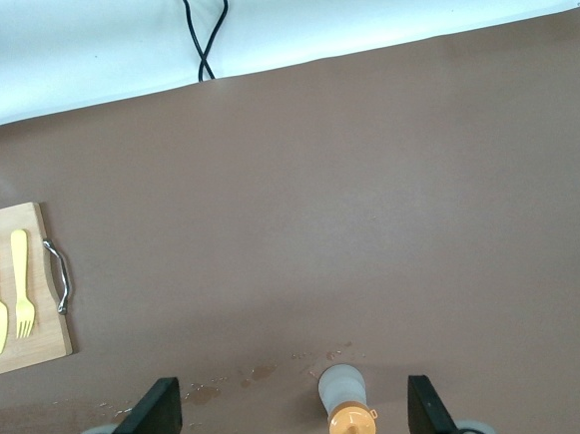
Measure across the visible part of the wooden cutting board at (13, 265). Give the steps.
Actual size ≈ 23.9 cm
Edge pixels: (1, 210), (36, 363)
Size in pixels = sqrt((36 - 1)^2 + (363 - 210)^2) = 157 px
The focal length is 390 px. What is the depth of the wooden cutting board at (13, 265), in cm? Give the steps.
Depth = focal length * actual size / size in pixels = 390 * 23.9 / 157 = 59.4 cm
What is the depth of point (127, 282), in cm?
59.3
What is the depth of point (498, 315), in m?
0.608
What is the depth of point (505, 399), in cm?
60.0
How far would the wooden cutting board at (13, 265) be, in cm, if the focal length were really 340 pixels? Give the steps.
Depth = focal length * actual size / size in pixels = 340 * 23.9 / 157 = 51.8 cm
